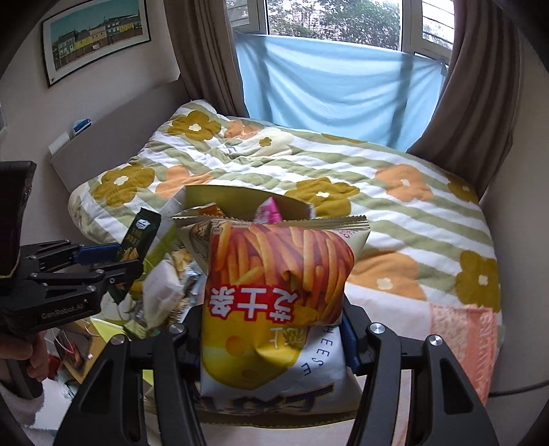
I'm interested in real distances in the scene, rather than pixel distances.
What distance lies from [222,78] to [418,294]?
158.4cm

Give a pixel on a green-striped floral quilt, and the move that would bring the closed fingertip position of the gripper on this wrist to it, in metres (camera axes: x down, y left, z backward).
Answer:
(343, 172), offset (-0.308, -0.305, -0.737)

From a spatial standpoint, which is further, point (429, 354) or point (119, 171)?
point (119, 171)

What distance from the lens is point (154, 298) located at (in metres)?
0.24

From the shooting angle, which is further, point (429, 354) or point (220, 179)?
point (220, 179)

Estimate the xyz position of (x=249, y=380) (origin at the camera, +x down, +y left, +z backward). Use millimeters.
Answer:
(56, 9, -66)

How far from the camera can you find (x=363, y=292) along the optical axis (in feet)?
1.14

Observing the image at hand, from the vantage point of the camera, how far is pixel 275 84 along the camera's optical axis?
1.19m

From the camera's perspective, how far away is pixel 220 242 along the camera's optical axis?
0.08 m

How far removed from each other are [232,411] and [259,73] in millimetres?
1616

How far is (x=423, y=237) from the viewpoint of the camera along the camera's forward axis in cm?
61.6

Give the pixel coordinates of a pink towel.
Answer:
[463, 333]

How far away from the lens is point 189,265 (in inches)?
11.88

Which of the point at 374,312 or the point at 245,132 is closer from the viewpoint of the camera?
the point at 374,312

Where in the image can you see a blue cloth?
(326,75)

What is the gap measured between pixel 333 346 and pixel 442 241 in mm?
786

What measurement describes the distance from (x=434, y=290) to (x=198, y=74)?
1.73 m

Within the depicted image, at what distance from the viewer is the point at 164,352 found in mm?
61

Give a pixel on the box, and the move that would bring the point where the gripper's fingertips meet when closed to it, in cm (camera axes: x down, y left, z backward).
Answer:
[240,201], offset (-9.2, 5.8, -22.7)

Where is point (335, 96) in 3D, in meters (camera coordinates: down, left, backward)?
(-0.883, -0.392, -1.108)

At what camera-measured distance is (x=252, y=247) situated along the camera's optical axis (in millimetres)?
80
